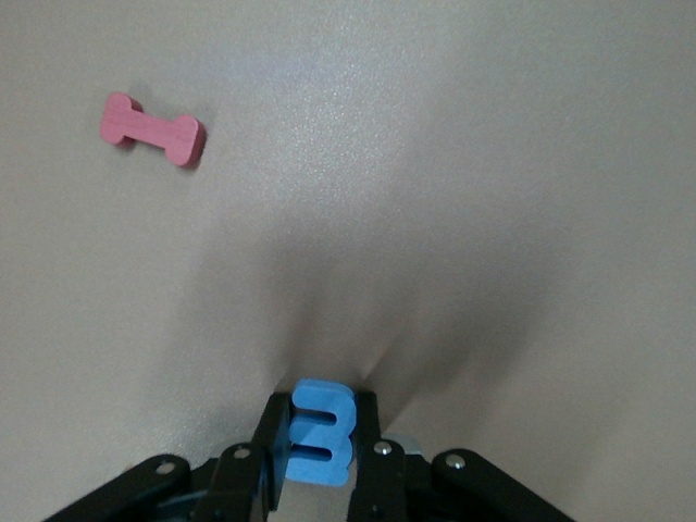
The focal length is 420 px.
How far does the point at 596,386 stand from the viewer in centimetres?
15.7

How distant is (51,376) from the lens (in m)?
0.16

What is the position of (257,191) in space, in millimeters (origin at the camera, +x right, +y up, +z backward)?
(-33, 25, -149)

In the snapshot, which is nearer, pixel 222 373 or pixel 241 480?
pixel 241 480

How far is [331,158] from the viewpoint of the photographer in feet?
0.49

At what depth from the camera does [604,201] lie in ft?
0.49

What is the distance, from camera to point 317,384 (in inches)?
6.00

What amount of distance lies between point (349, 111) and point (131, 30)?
0.263 ft

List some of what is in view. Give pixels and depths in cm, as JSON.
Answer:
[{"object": "blue letter", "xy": [322, 432], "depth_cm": 15.1}]

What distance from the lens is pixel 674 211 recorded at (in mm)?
151

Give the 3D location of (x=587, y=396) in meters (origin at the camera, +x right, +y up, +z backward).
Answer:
(0.090, -0.050, -0.157)

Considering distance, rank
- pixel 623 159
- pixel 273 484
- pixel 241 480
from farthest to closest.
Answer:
pixel 623 159
pixel 273 484
pixel 241 480

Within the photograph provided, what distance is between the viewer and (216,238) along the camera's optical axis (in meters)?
0.15

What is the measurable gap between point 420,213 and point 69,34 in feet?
0.45

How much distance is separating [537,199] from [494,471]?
0.09 meters

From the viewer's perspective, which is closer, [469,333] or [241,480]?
[241,480]

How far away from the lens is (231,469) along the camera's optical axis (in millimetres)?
109

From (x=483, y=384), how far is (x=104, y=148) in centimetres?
16.1
